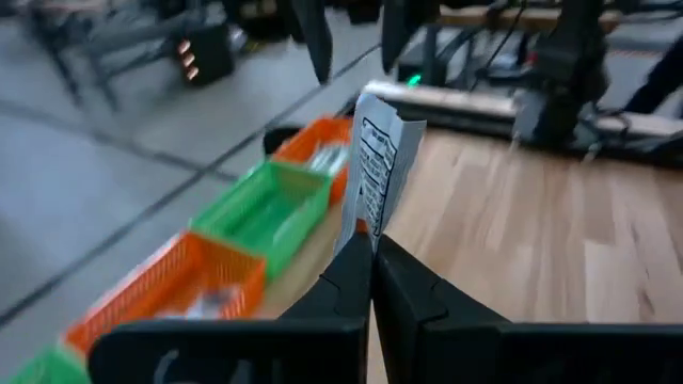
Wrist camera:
Q1. The white packet at [376, 160] and the spot at [552, 138]: distance?
A1. ~56.6 cm

Q2. Camera-to-white packet at [376, 160] range?
A2. ~9.5 cm

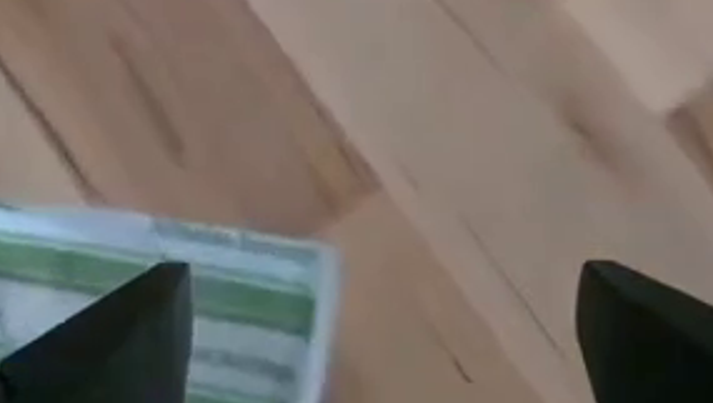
Q3. The spot at [133, 256] and the spot at [484, 106]: distance?
A3. ~6.6 cm

Q4. Camera-to-spot at [133, 256] range?
A4. ~14.0 cm

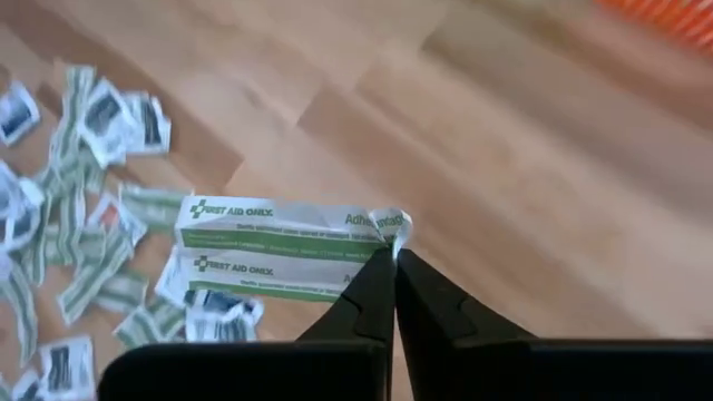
Q5. The pale-green strip at [279, 227] and the spot at [18, 284]: distance?
A5. ~36.3 cm

Q6. Camera-to-pale-green strip at [279, 227] range?
A6. ~11.4 cm

